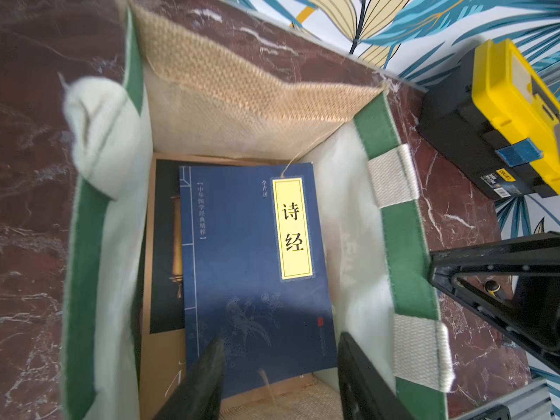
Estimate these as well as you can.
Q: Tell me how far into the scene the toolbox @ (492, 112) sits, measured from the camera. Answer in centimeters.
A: It's 46.8 centimeters away.
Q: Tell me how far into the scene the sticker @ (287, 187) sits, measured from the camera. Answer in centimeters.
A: It's 23.7 centimeters away.
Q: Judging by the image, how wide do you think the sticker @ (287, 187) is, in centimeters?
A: 3.1 centimeters, roughly.
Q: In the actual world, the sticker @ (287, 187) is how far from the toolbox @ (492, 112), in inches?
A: It comes to 19.8 inches.
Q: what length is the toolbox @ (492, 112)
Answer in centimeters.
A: It measures roughly 37.0 centimeters.
